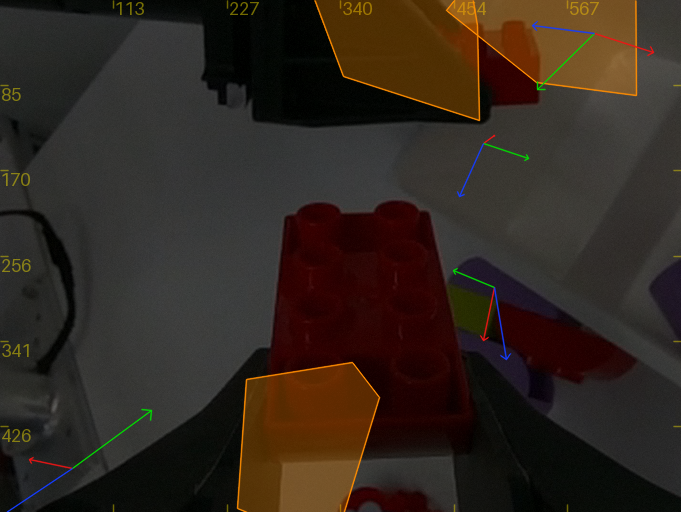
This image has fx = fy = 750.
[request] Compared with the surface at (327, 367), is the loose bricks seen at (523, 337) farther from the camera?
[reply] Yes
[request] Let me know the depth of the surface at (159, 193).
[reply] 61 centimeters
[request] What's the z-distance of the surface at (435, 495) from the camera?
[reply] 39 centimeters
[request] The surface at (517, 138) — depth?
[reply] 38 centimeters
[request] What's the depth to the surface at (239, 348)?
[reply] 51 centimeters
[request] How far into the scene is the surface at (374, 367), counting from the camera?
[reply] 11 centimeters
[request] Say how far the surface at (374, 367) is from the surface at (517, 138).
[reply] 29 centimeters
